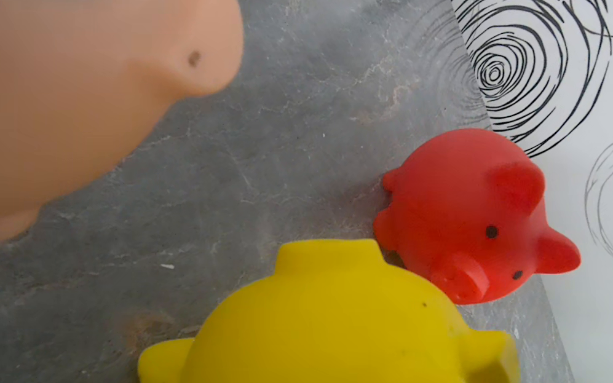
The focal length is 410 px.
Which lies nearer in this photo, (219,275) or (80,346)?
(80,346)

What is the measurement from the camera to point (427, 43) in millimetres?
529

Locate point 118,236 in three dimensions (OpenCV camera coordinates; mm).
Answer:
(-70, 17, 157)

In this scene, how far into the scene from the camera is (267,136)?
241 millimetres

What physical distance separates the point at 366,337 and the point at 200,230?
0.109 m

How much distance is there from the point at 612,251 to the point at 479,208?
519 mm

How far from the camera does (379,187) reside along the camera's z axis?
321 mm

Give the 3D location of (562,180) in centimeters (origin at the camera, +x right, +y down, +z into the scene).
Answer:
(41.1, -1.5, 64.8)

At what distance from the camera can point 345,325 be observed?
100 mm

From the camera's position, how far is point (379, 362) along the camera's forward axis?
0.091 meters

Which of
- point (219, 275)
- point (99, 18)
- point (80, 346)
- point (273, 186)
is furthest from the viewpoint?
point (273, 186)

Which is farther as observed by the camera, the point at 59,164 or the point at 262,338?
the point at 262,338

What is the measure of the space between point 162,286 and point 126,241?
21mm

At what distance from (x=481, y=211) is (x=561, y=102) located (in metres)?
0.533

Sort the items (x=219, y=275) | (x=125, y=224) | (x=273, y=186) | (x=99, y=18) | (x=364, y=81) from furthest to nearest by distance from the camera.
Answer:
(x=364, y=81)
(x=273, y=186)
(x=219, y=275)
(x=125, y=224)
(x=99, y=18)

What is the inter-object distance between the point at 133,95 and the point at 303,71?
22.0 cm

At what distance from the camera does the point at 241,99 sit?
23.4cm

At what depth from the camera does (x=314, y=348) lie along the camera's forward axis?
97mm

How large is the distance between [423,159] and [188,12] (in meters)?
0.220

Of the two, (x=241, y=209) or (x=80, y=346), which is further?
(x=241, y=209)

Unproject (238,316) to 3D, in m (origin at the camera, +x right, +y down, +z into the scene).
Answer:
(-0.018, 0.033, 0.112)

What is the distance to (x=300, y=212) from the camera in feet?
0.784

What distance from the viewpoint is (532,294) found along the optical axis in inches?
21.63
